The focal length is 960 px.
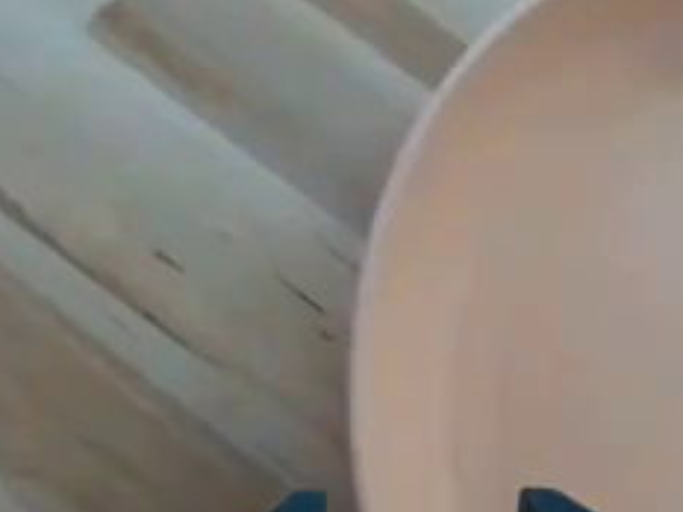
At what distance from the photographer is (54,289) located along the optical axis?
0.676 ft

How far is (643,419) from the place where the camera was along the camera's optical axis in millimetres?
221

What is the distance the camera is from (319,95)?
23.8 cm

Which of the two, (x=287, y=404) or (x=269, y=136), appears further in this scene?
(x=269, y=136)

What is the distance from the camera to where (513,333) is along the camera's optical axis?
22.3 centimetres

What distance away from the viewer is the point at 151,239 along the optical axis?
0.705 ft

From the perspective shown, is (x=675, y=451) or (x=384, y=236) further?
(x=675, y=451)

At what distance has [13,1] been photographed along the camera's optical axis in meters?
0.231

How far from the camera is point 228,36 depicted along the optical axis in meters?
0.239

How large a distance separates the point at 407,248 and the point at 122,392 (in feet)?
0.219

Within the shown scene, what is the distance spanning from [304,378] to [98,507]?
51 mm

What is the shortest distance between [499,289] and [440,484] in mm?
50

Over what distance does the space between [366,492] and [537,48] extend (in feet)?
0.367

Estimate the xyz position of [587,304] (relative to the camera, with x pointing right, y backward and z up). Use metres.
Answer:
(0.059, -0.230, -0.012)

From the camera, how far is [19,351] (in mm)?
199

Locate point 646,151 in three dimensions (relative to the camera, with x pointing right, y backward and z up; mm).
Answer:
(78, -250, 26)

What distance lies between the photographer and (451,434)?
0.209m

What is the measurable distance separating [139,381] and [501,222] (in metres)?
0.094

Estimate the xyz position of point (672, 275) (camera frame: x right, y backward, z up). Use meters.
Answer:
(0.082, -0.238, -0.005)

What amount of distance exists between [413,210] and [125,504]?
84 millimetres
